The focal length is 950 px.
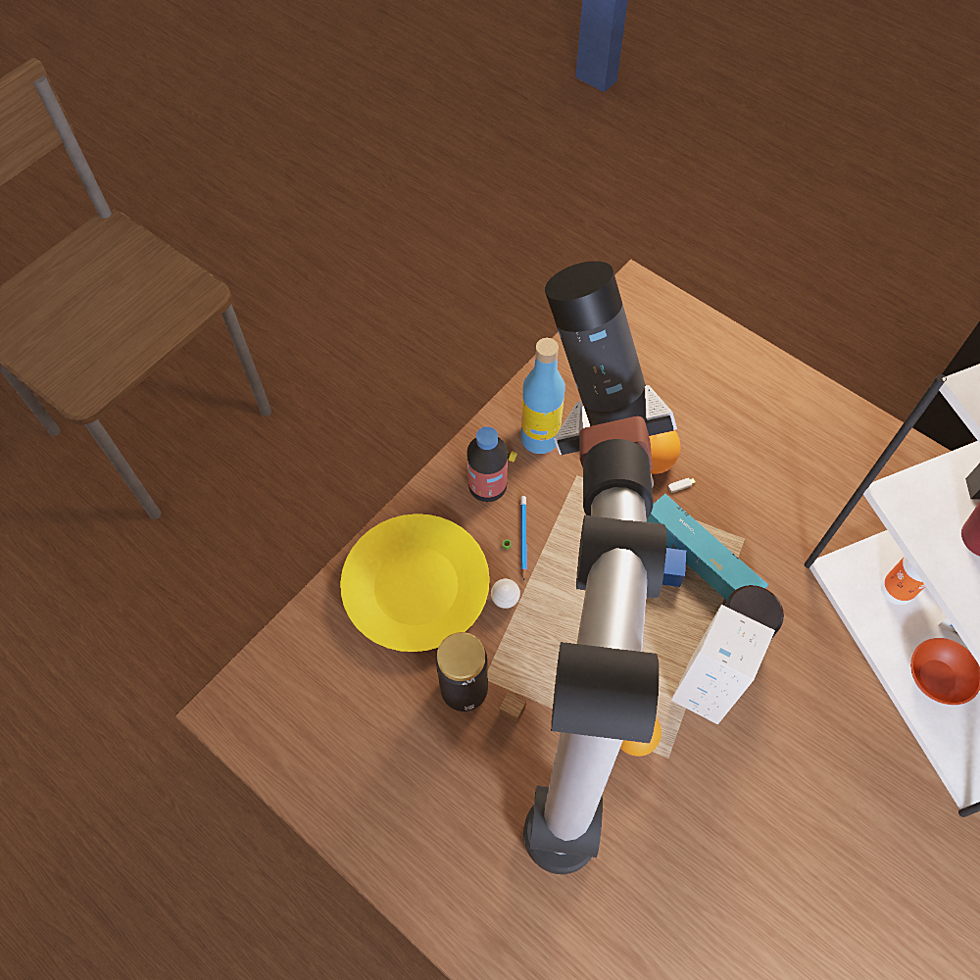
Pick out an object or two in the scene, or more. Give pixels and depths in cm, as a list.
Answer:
- box (703, 550): 133.0 cm
- pencil (523, 534): 138.4 cm

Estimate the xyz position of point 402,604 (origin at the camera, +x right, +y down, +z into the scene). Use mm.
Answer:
(-124, 161, 1337)

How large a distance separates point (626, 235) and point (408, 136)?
0.766 metres

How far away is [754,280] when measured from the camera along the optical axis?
8.697 ft

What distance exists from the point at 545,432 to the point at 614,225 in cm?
153.6

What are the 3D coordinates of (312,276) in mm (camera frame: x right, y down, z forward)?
(-500, -599, 2664)

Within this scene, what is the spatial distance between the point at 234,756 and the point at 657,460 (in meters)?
0.713

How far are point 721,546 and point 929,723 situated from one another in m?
0.350

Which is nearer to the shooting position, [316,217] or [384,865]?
[384,865]

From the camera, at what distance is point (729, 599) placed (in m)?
1.227

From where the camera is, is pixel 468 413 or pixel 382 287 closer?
pixel 468 413

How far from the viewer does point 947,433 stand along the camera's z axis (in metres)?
2.260

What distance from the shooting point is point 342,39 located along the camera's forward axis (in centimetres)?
314.9

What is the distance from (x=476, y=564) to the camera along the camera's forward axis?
4.428ft

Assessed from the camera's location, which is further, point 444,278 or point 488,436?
point 444,278

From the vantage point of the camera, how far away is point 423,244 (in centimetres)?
272.0

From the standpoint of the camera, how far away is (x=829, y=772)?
1.228 meters

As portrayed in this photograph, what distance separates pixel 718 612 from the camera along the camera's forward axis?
1.123 meters
